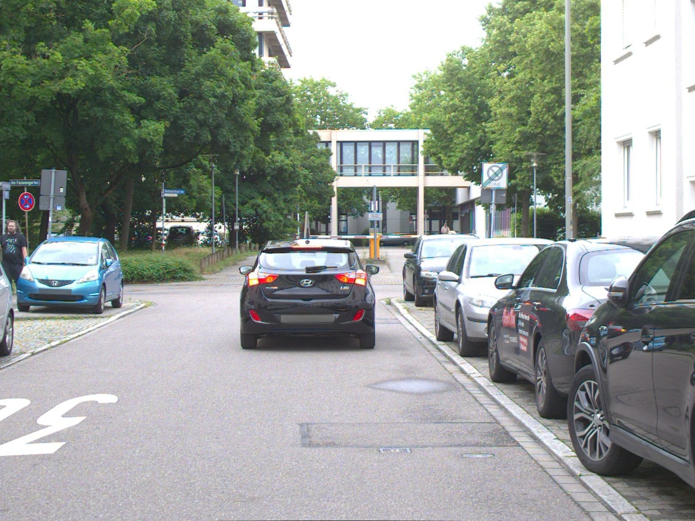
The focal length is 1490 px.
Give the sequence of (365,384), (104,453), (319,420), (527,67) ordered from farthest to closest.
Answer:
(527,67) > (365,384) > (319,420) > (104,453)

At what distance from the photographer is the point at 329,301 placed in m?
18.6

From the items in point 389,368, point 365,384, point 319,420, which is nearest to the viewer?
point 319,420

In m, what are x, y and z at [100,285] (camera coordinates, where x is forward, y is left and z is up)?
(29.29, 4.86, -0.50)

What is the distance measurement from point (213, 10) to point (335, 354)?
38479 mm

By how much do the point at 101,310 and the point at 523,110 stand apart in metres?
40.3

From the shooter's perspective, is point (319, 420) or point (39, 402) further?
point (39, 402)

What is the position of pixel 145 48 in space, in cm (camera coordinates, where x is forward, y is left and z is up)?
(5229, 711, 741)

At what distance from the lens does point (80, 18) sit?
57.2 m

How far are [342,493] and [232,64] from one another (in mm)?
44745

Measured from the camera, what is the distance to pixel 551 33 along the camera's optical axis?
6629cm

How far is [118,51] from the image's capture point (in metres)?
51.5

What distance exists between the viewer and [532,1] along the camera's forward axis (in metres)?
73.0

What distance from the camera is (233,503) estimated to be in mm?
8465

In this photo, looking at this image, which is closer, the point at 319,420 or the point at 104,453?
the point at 104,453

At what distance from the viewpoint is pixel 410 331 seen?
23.0 metres

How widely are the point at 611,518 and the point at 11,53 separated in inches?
1653

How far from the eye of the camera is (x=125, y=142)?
50994 mm

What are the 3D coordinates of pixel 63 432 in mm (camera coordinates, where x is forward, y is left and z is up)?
(11638, 2227, -1342)

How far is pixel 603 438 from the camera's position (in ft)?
30.3

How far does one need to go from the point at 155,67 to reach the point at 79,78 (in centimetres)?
693

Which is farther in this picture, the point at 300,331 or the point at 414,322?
the point at 414,322

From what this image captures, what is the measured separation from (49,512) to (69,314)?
799 inches
